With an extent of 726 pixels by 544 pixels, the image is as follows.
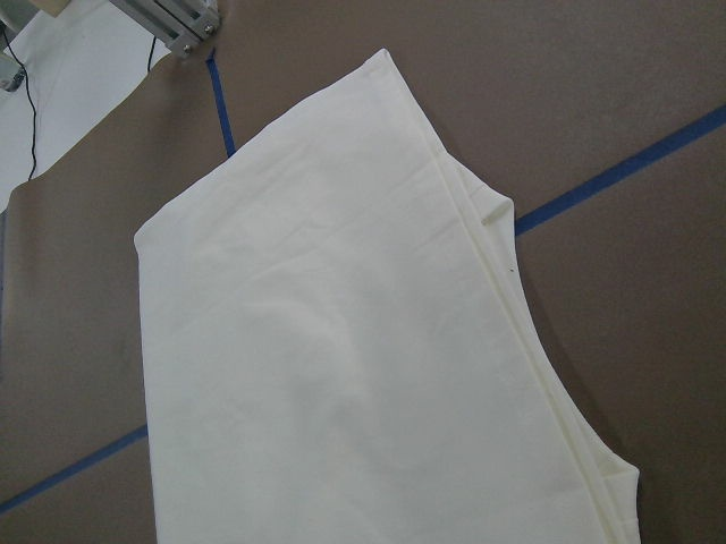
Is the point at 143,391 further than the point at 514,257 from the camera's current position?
Yes

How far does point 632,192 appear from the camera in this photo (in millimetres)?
295

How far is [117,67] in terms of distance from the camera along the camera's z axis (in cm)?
89.9

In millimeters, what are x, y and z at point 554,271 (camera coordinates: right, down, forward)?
(110, 1, 306)

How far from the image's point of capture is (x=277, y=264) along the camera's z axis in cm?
42.3

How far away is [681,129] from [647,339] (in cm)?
12.0

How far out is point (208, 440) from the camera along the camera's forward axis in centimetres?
40.1

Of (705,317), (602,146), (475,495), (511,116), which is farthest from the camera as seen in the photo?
(511,116)

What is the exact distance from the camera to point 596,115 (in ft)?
1.05

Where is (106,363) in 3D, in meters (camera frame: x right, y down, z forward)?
(-0.249, 0.090, 0.506)

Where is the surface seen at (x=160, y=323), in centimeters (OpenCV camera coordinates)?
(-18.5, 4.8, 47.6)

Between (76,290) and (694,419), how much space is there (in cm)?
57.1

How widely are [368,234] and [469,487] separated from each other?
18.3 centimetres

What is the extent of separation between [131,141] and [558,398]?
0.53m

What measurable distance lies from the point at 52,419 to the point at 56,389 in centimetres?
3.1

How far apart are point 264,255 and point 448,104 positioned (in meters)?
0.19

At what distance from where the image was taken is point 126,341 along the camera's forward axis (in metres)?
0.50

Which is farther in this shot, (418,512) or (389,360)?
(389,360)

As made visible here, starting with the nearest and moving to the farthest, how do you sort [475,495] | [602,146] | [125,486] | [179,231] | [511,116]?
[475,495]
[602,146]
[511,116]
[125,486]
[179,231]

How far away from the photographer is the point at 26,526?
498 mm

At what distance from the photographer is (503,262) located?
0.32 m

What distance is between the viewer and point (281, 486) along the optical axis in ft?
1.16

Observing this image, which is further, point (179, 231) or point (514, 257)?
point (179, 231)
